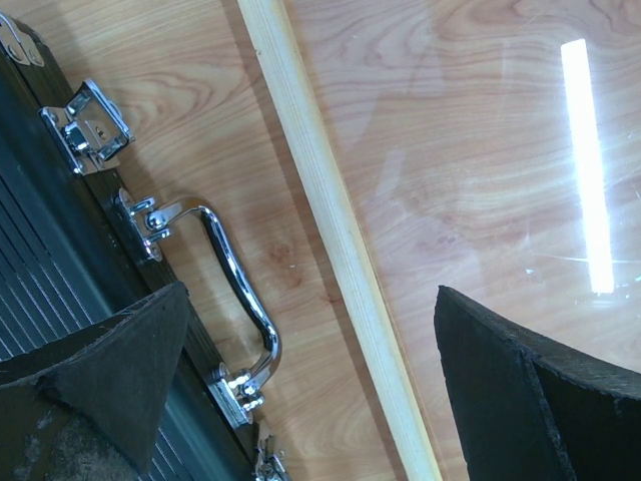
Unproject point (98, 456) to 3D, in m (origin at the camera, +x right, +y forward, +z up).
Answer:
(-0.045, 0.086, -0.044)

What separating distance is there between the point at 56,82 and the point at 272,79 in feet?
0.31

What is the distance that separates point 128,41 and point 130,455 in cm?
18.4

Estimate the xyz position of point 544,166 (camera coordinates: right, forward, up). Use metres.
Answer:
(0.121, 0.234, 0.040)

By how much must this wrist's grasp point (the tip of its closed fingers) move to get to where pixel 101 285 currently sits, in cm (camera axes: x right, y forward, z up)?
(-8.0, 1.4, 0.2)

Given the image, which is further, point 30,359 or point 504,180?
point 504,180

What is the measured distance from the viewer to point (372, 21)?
211mm

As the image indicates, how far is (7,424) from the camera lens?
0.06 m

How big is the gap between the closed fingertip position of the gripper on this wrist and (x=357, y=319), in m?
0.09

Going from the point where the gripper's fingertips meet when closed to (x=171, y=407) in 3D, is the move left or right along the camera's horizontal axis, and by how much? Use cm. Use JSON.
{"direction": "left", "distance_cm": 5.8}

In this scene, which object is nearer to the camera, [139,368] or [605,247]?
[139,368]

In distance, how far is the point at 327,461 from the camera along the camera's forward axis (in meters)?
0.26

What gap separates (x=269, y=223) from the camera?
228mm

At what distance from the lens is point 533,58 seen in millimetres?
221

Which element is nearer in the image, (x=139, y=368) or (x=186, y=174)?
(x=139, y=368)

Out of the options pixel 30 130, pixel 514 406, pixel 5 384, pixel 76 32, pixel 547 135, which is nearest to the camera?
pixel 5 384

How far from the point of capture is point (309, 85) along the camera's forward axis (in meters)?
0.21

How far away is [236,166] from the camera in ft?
0.72

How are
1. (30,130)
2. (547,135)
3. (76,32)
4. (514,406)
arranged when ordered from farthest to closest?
(547,135)
(76,32)
(30,130)
(514,406)

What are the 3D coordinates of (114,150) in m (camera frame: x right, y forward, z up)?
(-0.080, 0.166, 0.035)

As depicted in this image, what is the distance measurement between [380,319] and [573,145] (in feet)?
0.46

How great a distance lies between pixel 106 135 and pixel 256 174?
2.87 inches

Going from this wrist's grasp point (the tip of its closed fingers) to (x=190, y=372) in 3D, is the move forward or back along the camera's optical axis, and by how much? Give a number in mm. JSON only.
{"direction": "forward", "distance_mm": 39}

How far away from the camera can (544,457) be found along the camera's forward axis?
8.0cm

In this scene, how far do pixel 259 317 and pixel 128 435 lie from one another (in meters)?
0.13

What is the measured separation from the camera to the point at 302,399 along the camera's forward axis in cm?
25.3

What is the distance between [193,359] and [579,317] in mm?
220
